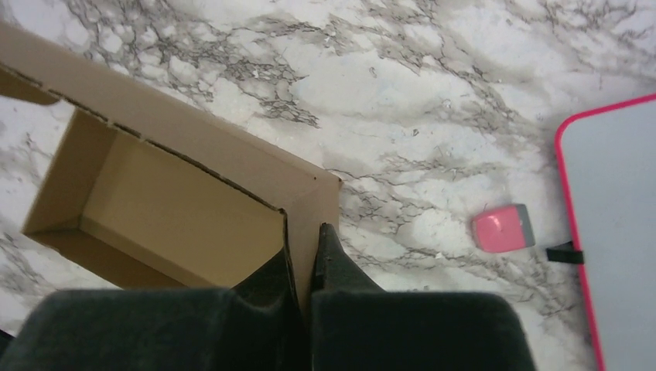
Edge to edge, how wide is the pink eraser? Reply in plain English. Roughly 5.5 cm.
